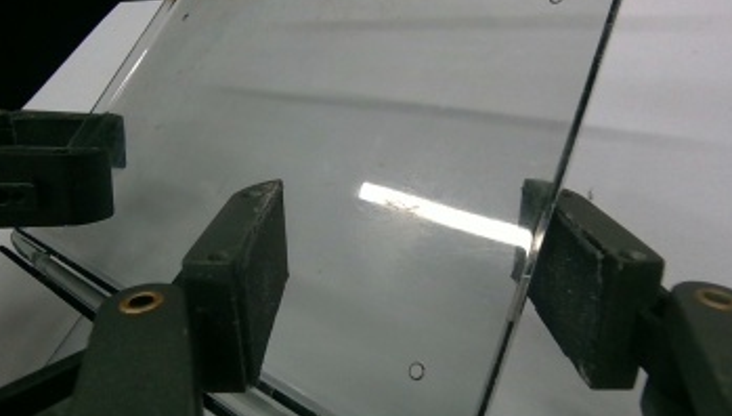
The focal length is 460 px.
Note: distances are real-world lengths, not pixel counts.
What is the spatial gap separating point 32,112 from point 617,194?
221mm

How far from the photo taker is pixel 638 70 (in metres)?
0.15

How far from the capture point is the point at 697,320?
0.06 metres

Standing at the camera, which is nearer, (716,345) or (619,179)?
(716,345)

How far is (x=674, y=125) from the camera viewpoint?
0.442 feet

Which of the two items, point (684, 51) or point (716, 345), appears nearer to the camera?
point (716, 345)

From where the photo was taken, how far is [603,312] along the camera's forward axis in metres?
0.07

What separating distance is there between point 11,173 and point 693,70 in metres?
0.20

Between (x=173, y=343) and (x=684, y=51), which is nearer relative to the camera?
(x=173, y=343)

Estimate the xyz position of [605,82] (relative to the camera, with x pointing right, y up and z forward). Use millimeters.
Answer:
(82, 43, 153)

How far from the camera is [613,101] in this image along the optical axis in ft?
0.48

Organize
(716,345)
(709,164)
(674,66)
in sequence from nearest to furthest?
(716,345), (709,164), (674,66)

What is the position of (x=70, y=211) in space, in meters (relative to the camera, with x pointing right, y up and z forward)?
(-0.083, -0.001, 0.129)

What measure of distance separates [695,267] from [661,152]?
38 millimetres

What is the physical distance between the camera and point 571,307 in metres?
0.08

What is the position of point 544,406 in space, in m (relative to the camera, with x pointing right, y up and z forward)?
(0.043, -0.048, 0.110)

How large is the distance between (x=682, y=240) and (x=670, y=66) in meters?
0.07

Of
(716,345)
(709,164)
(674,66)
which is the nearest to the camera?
(716,345)

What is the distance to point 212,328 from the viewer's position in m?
0.07

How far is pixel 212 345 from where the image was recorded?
2.76 inches

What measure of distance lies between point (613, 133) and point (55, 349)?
23.4 centimetres

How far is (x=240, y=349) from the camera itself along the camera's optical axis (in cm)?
7.1

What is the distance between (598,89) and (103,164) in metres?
0.16
